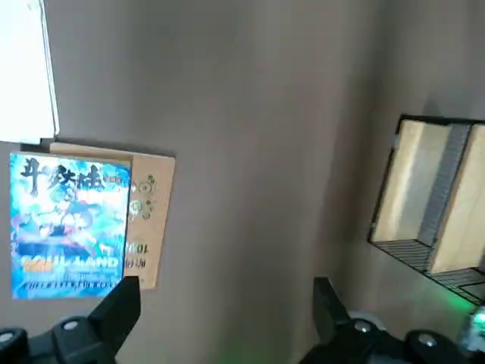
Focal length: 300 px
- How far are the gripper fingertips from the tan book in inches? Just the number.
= 13.8
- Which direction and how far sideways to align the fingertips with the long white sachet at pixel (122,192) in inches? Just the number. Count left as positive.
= Not in frame
